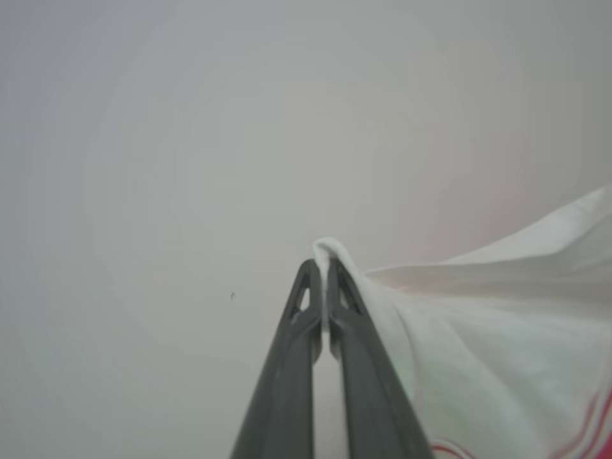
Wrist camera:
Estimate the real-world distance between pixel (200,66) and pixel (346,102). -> About 18 centimetres.
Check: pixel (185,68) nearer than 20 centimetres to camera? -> no
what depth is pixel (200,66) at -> About 36 centimetres from the camera.
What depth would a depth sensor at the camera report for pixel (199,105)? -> 36 centimetres or so.
